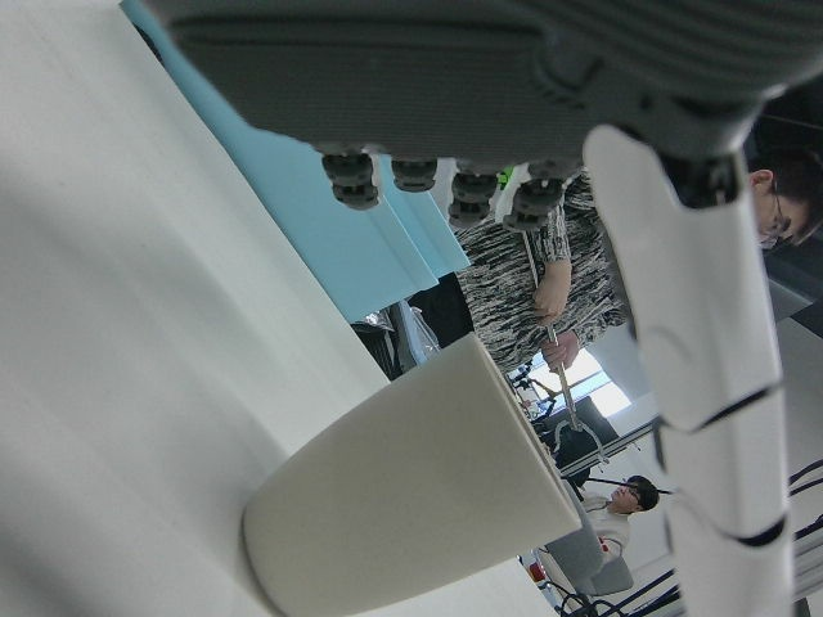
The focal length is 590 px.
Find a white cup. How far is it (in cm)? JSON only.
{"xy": [430, 485], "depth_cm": 18.6}
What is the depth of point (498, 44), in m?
0.074
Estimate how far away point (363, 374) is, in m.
0.488
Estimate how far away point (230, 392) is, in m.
0.263
